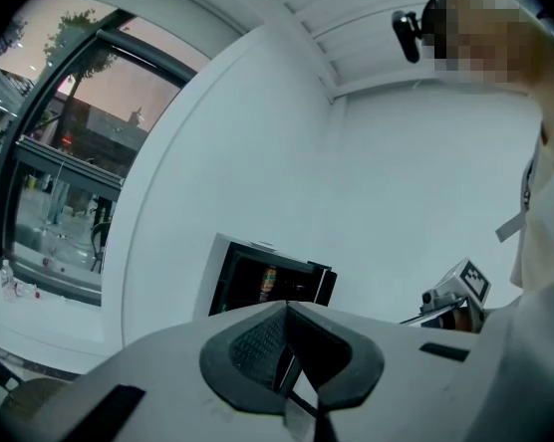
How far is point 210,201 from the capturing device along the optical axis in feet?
2.238

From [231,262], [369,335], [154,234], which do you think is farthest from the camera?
[154,234]

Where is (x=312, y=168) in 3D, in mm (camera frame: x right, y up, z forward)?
(271, 407, 1115)

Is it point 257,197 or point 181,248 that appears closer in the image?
point 181,248

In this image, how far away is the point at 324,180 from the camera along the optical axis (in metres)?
1.098

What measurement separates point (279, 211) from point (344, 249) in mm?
468

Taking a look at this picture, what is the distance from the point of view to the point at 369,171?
2.993 feet

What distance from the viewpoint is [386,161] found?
2.808 feet

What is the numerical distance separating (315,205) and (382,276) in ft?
2.117

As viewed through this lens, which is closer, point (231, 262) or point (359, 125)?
point (231, 262)

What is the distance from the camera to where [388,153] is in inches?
33.87

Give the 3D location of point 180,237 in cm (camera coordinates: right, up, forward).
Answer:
(-42.8, -6.9, 60.5)

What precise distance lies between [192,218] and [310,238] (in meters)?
0.744

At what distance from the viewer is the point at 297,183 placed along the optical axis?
1023 millimetres

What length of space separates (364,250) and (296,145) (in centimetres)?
82.1

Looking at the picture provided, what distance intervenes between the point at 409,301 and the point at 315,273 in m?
0.551

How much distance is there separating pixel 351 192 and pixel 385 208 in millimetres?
250

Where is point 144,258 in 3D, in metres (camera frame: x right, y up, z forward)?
(-0.558, -0.149, 0.508)

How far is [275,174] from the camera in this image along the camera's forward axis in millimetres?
903

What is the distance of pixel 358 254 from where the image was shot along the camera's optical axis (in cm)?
79.9

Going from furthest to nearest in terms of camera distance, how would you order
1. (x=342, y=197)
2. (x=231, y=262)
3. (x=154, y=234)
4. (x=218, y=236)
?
(x=342, y=197) > (x=218, y=236) > (x=154, y=234) > (x=231, y=262)

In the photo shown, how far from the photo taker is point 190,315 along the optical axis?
2.021 ft

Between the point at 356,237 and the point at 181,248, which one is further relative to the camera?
the point at 356,237
